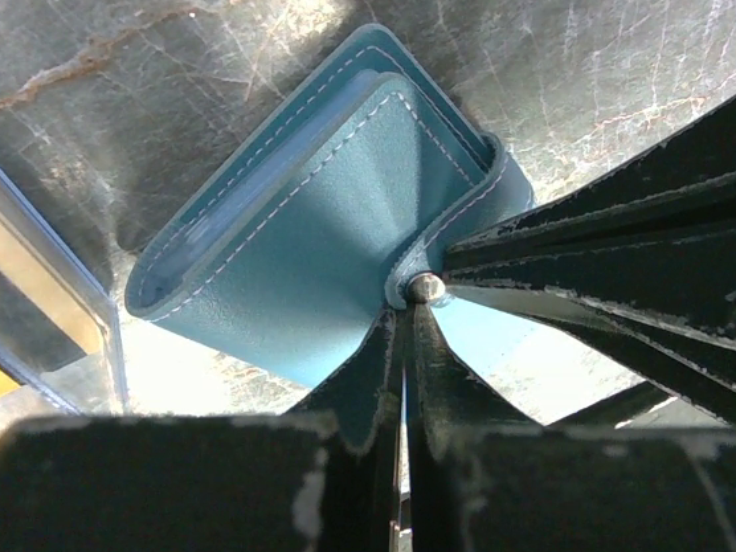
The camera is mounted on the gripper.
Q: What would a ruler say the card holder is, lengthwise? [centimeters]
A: 7.5
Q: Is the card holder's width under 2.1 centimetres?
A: No.
